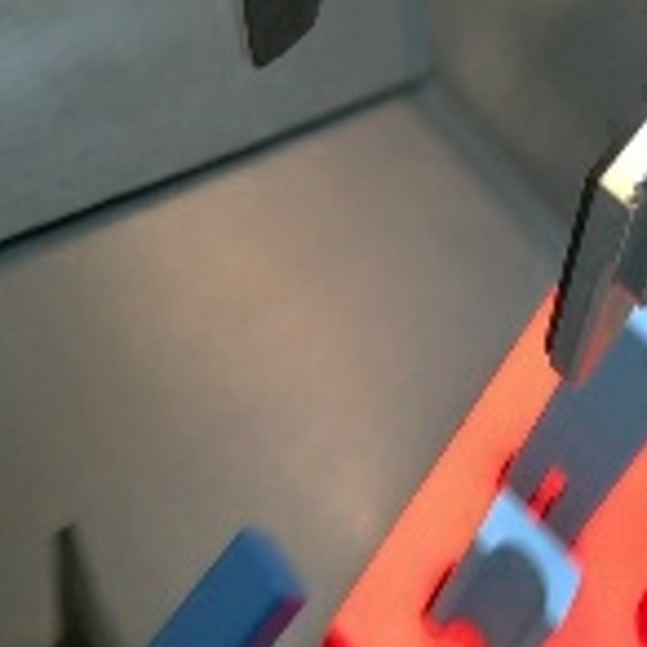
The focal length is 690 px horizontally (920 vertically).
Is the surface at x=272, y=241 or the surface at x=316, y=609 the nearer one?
The surface at x=316, y=609.
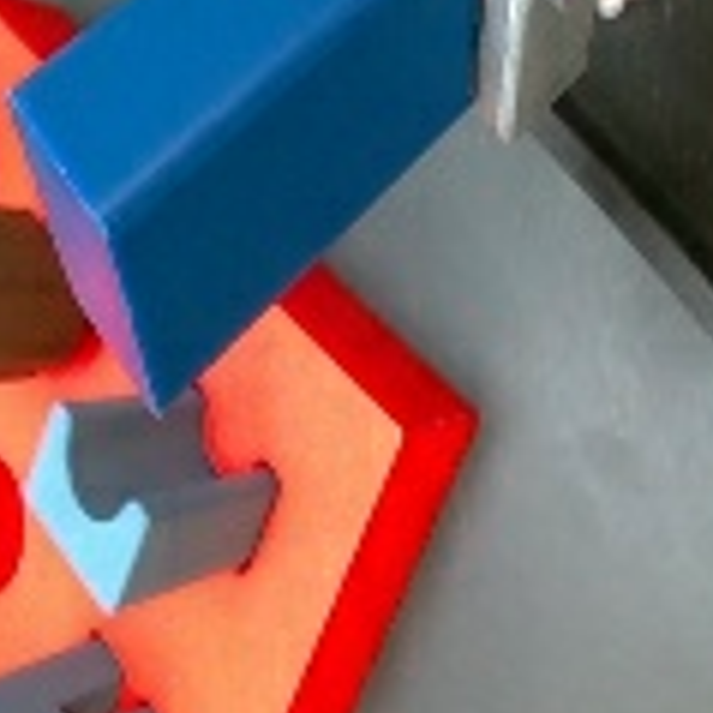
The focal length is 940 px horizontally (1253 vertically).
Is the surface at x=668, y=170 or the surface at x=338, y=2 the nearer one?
The surface at x=338, y=2.
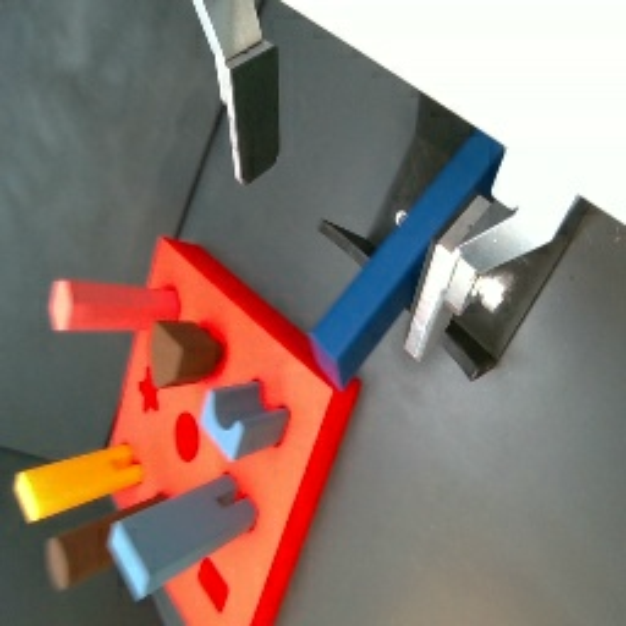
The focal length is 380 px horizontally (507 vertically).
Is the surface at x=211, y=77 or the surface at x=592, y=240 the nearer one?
The surface at x=592, y=240.
